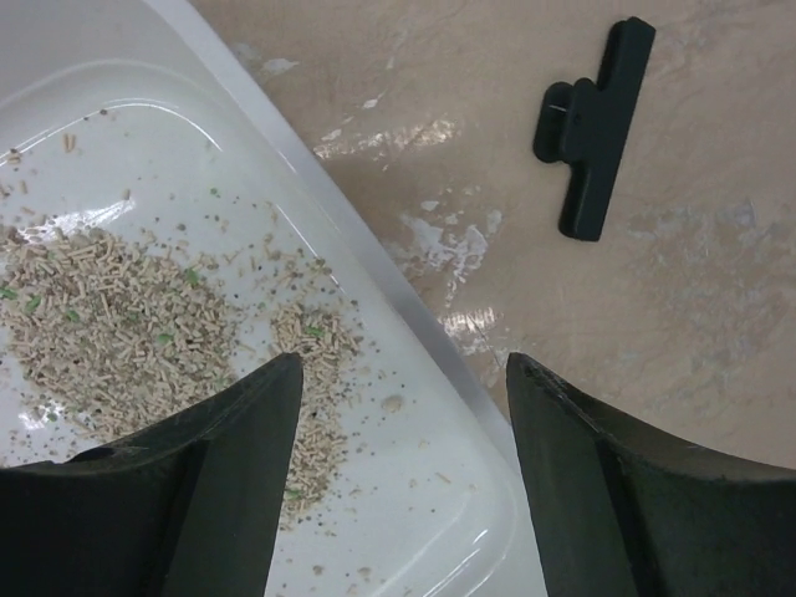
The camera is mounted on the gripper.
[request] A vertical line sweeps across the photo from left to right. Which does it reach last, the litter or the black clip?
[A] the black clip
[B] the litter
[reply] [A] the black clip
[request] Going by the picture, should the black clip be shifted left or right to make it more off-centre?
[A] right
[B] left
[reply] [A] right
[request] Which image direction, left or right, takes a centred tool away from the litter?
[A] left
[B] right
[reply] [B] right
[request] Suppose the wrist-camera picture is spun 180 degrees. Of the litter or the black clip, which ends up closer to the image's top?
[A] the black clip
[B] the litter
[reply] [B] the litter
